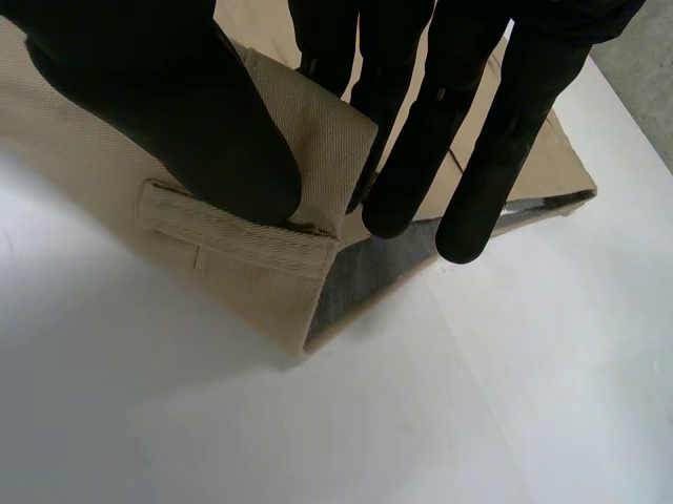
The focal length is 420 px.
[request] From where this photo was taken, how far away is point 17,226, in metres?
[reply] 0.126 metres
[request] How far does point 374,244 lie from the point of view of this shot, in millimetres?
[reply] 199 millimetres
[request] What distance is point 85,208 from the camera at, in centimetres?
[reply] 13.7 centimetres
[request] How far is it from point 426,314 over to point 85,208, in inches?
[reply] 5.8 inches
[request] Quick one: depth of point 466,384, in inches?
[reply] 7.5 inches
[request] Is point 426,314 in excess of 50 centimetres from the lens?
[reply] no
